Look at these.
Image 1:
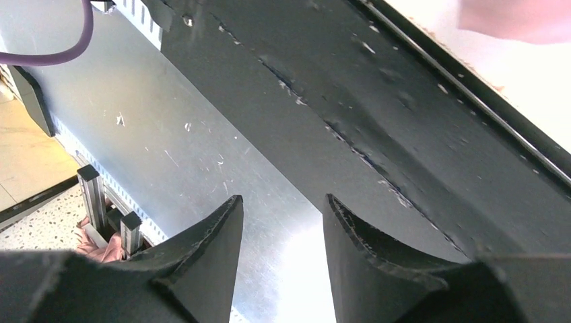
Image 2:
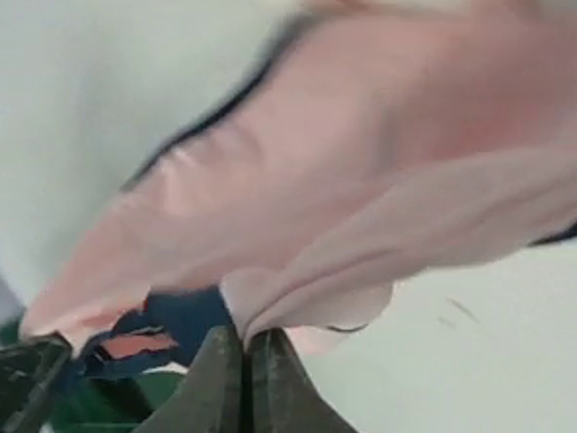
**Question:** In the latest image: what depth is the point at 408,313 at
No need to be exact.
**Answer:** approximately 0.44 m

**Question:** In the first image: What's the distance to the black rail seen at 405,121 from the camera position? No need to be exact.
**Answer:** approximately 0.16 m

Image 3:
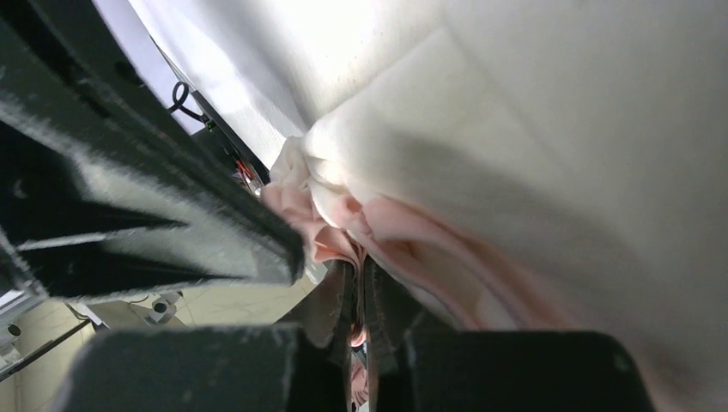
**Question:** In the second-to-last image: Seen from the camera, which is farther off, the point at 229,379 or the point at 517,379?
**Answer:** the point at 517,379

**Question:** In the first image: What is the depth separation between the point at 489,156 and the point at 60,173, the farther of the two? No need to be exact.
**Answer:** approximately 2.29 m

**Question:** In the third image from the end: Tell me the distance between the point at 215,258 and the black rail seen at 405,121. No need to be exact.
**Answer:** approximately 0.12 m

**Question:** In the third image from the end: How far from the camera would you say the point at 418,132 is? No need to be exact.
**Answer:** approximately 0.16 m

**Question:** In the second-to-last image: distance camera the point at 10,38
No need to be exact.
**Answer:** approximately 0.65 m

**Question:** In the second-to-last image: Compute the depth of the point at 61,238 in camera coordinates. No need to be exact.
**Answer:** approximately 0.77 m

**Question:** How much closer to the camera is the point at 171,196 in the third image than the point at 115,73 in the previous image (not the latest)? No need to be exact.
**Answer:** 0.46 m

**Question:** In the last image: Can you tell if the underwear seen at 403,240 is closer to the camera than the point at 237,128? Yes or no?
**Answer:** yes

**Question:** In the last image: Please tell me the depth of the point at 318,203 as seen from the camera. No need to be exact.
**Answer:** approximately 0.13 m

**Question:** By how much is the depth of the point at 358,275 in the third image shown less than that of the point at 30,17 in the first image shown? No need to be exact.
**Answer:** 0.26 m

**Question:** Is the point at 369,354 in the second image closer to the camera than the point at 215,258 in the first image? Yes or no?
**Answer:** no

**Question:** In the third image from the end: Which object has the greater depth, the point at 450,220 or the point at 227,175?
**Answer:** the point at 227,175

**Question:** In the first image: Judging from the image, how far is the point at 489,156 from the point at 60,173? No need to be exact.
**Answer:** approximately 3.02 m

